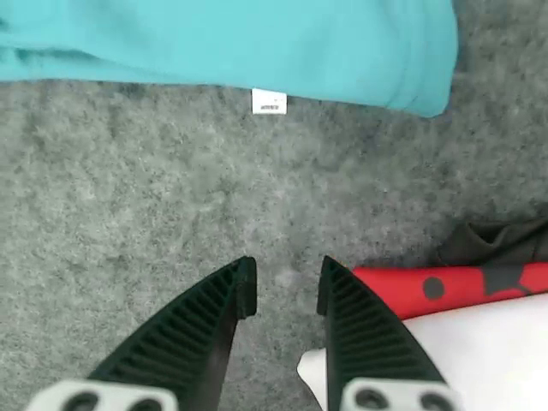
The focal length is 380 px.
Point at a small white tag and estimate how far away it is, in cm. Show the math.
Pixel: (270, 103)
Edges: (252, 101), (286, 101)
Apparent size = 286 - 252 = 34 px
True size ≈ 1.3 cm
Distance = focal length · true size / apparent size = 380 · 1.3 / 34 = 14.5 cm
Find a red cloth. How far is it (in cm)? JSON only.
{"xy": [454, 286], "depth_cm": 16.5}
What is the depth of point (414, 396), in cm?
7.6
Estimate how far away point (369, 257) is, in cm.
18.5
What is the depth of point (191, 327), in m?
0.10
